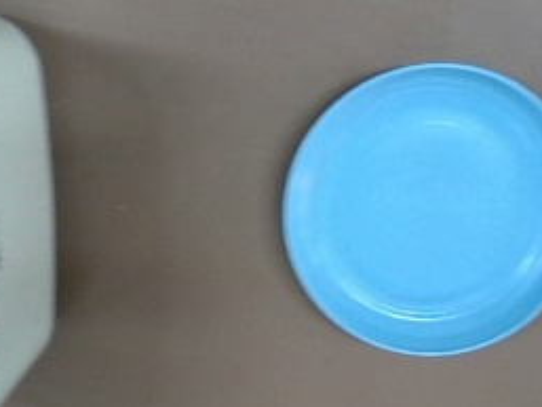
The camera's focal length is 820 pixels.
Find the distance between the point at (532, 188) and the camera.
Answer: That's 54.5 centimetres.
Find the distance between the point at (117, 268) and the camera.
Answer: That's 57.5 centimetres.
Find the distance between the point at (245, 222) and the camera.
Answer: That's 56.6 centimetres.
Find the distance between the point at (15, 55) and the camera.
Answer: That's 49.0 centimetres.
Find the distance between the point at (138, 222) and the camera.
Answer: That's 56.7 centimetres.
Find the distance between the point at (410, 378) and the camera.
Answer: That's 58.7 centimetres.
